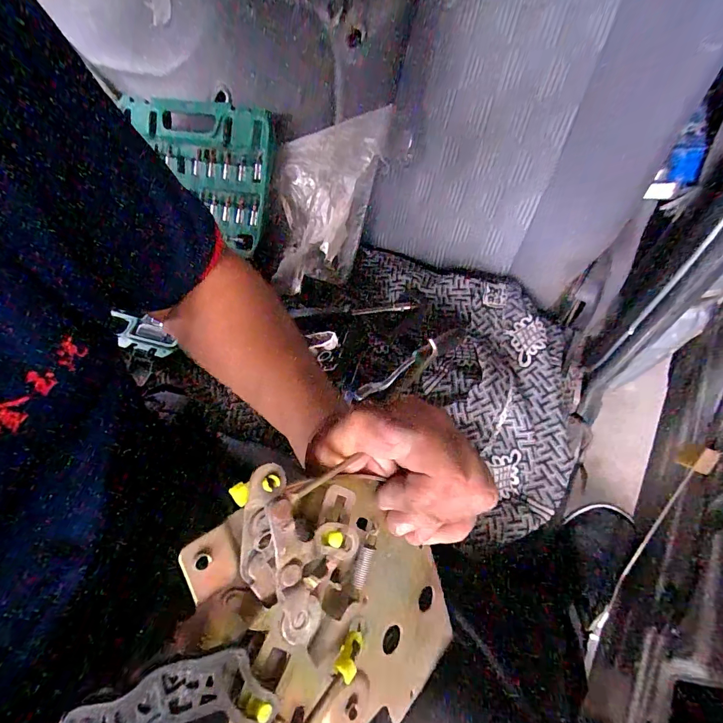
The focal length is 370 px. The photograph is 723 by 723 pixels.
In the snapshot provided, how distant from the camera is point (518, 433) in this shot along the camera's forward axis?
382 mm

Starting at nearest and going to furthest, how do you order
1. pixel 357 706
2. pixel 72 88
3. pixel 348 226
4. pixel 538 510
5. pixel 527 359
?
pixel 357 706 < pixel 72 88 < pixel 538 510 < pixel 527 359 < pixel 348 226

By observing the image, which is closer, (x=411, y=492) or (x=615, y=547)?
(x=411, y=492)

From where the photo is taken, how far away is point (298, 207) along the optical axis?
0.513 metres

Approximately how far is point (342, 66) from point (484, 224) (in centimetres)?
30.0

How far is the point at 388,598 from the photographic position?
0.680 feet

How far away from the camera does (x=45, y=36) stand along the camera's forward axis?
185mm

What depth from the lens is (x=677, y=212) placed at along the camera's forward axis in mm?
544

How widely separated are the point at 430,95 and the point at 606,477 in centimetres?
140.0

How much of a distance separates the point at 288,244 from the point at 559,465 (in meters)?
0.438

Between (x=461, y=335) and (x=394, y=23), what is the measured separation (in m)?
0.292

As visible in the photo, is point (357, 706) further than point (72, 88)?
No

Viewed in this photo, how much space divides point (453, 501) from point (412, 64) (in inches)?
16.42

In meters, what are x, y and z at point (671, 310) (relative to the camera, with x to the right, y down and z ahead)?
(0.381, -0.062, 0.455)

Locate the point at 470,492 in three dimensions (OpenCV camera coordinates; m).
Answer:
(0.055, 0.066, 0.186)

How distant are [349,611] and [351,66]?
60.3 cm

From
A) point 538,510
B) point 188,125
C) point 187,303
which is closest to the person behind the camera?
point 187,303

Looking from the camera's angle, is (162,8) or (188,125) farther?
(162,8)

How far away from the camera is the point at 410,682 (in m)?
0.212

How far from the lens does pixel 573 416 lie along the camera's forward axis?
0.696 m

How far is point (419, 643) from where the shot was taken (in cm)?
22.1

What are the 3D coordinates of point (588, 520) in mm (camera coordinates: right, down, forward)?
(390, 272, 636)

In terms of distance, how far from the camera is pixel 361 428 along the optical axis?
180 mm
